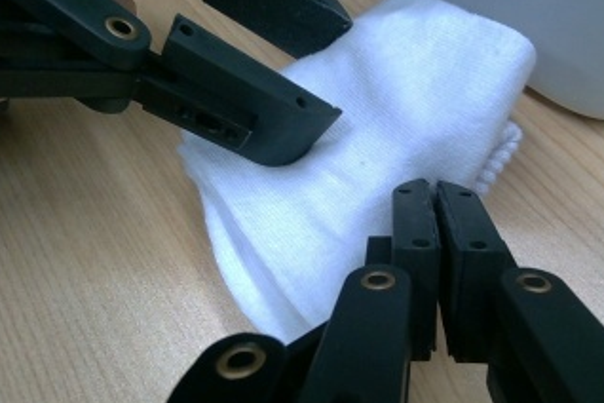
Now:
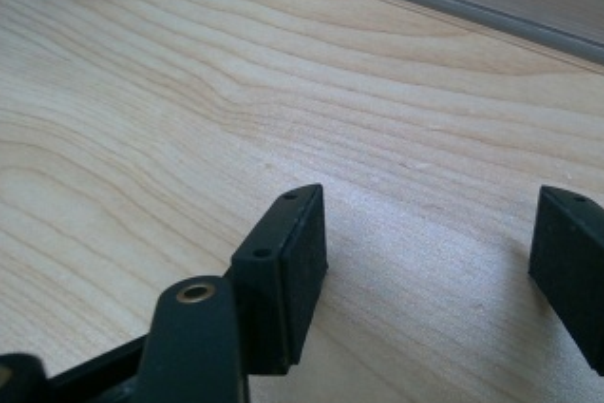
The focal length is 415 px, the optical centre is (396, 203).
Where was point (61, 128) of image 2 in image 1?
hidden
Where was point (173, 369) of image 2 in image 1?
on the gripper
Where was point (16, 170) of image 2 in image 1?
hidden
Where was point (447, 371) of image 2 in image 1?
out of view
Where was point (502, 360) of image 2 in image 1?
out of view
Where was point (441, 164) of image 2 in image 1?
out of view
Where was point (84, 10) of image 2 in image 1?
[553, 146]
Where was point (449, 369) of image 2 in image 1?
out of view
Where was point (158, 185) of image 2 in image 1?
out of view
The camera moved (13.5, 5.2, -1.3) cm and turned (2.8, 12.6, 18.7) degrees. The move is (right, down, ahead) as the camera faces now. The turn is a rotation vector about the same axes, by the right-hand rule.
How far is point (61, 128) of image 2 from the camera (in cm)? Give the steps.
Same point in image 1: hidden, so can't triangulate
Depth ≈ 13.1 cm
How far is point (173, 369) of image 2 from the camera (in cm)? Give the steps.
Same point in image 1: it moves with the camera, so can't triangulate
Depth ≈ 5.0 cm
